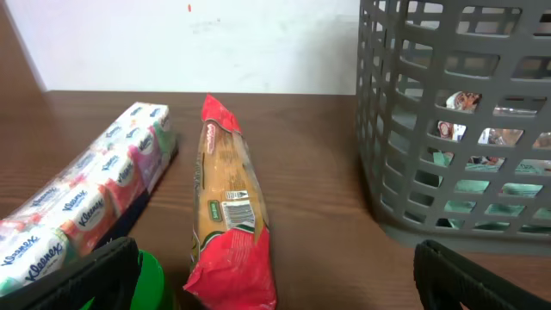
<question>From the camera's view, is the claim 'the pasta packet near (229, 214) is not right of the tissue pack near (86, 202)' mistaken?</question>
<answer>yes</answer>
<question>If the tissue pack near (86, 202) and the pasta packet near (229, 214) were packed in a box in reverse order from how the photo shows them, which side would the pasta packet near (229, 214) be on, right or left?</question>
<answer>left</answer>
